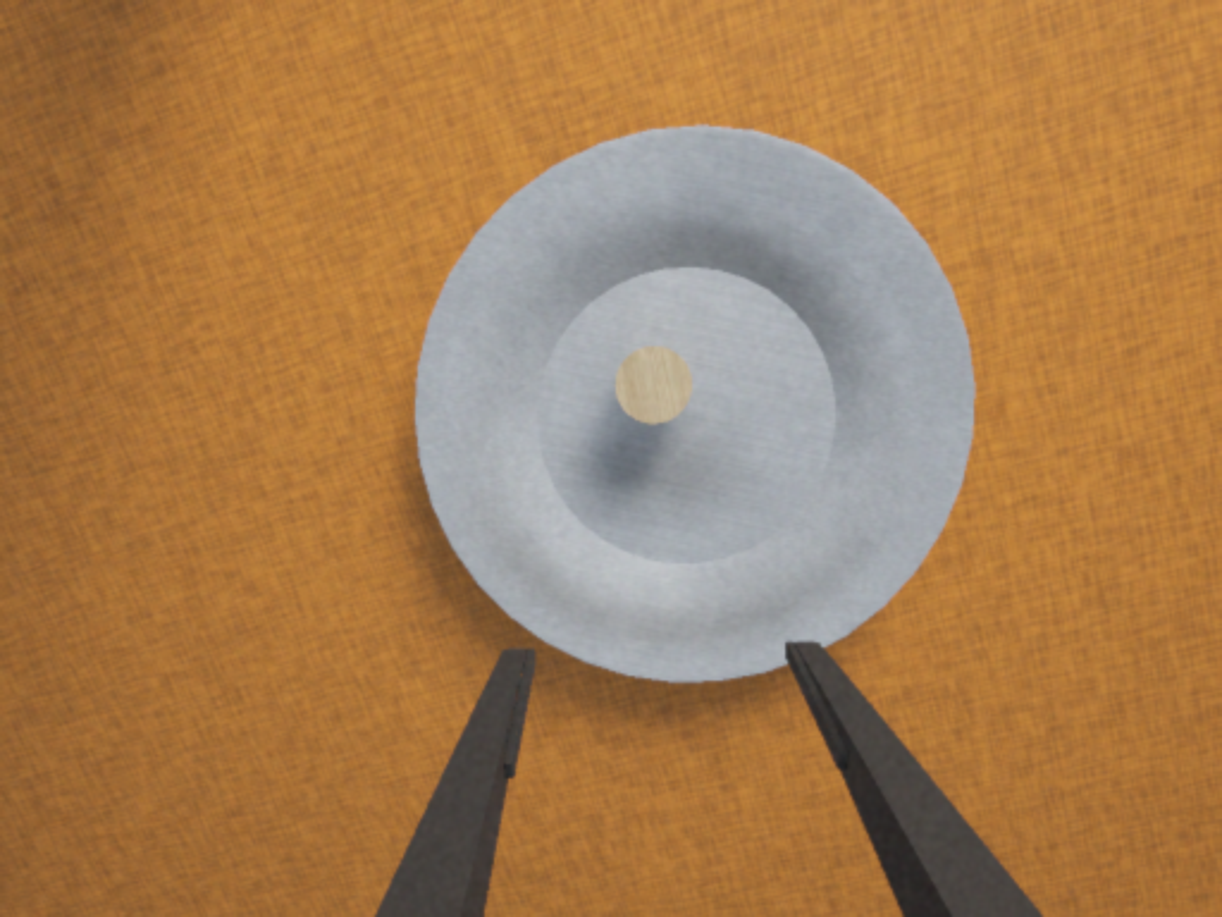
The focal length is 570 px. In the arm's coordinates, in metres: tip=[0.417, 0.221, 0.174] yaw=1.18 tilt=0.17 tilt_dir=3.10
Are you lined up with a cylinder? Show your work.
Cylinder: pixel (652, 385)
Spot straight below the gripper: (652, 527)
Offset right in the picture ≈ 0.000 m
Offset up in the picture ≈ 0.060 m
Picture right, in the arm's axes = (cos(yaw), sin(yaw)) = (cos(1.18), sin(1.18)) = (0.381, 0.925)
Picture up, in the arm's axes = (-sin(yaw), cos(yaw)) = (-0.925, 0.381)
Move = offset right × picture right + offset up × picture up = 0.000 × (0.381, 0.925) + 0.060 × (-0.925, 0.381) = (-0.056, 0.023) m
Target = tip + move = (0.417, 0.221) + (-0.056, 0.023) = (0.361, 0.244) m
Length of the move = √((-0.056)² + 0.023²) = 0.061 m
Lined up (within 0.02 m)? 0.061 ≥ 0.02, so no
